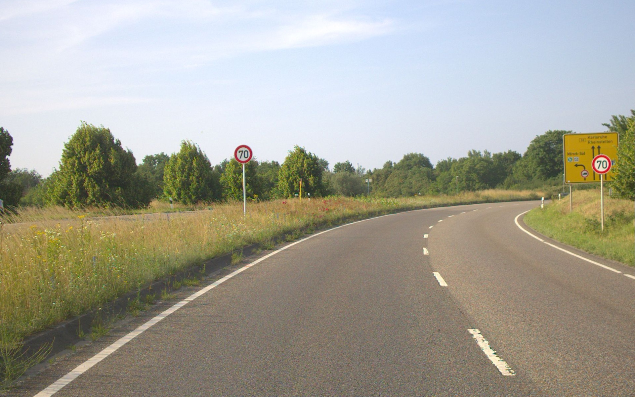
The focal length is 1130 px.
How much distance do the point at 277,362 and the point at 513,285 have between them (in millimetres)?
9218

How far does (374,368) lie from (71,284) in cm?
465

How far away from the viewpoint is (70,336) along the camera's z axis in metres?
11.1

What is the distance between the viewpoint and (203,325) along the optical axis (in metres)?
12.9

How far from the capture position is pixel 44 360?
9.88 m

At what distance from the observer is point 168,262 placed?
18.1 m

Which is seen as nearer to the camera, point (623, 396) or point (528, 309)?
point (623, 396)

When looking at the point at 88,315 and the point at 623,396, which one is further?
the point at 88,315

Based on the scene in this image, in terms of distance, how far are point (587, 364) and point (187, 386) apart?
3.78m

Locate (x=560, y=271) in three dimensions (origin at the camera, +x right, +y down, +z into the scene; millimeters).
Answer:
(4751, 1484, 22003)

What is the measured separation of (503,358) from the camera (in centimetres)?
1068

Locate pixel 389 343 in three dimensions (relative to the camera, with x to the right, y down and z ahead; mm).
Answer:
(752, 1505, 11530)

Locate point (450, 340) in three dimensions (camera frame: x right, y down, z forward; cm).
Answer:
(141, 151, 1182)

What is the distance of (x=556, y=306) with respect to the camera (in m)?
15.4

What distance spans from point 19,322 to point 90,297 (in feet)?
6.66

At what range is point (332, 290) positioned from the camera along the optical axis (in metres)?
17.4

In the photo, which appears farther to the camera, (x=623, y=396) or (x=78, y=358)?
(x=78, y=358)

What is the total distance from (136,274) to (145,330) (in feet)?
12.8

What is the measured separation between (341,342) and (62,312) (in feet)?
9.38

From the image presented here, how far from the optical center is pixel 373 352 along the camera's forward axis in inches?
428

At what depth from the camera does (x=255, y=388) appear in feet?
29.1

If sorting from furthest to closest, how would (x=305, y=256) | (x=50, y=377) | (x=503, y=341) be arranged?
(x=305, y=256), (x=503, y=341), (x=50, y=377)

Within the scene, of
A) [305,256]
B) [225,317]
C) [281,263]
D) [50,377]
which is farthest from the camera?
[305,256]
